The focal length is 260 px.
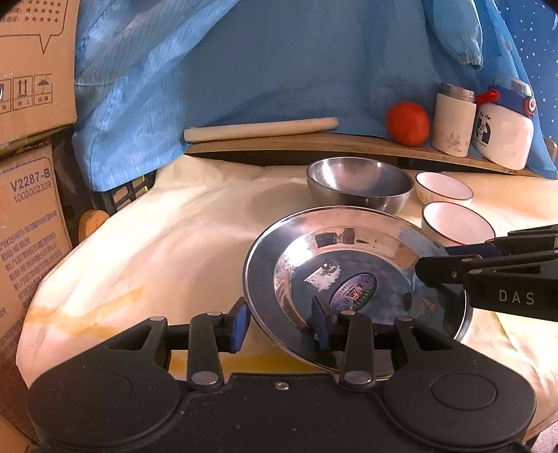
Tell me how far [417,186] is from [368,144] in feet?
0.307

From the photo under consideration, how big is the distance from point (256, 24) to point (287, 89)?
0.120 m

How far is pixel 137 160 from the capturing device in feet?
0.943

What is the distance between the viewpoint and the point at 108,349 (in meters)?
0.064

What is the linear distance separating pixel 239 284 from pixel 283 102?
300mm

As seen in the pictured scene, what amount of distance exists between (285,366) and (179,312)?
0.292ft

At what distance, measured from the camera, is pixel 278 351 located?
0.501 feet

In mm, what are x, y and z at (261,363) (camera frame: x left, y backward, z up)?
(13, -146, -74)

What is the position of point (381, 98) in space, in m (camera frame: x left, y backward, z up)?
(-0.156, -0.353, 0.227)

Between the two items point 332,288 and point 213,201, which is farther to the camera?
point 213,201

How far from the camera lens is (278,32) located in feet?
0.984

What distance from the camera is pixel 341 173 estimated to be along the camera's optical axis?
0.317 m

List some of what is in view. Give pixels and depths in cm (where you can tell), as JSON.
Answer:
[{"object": "shiny steel plate", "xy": [349, 251], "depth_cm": 20.6}, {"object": "cream cloth", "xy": [157, 244], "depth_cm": 24.7}, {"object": "white bottle", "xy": [502, 136]}]

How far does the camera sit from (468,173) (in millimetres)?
355

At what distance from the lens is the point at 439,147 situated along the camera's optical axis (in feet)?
1.085

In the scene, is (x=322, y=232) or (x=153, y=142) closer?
(x=322, y=232)

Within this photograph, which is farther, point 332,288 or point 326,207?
point 326,207

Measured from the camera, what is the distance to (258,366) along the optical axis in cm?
14.4
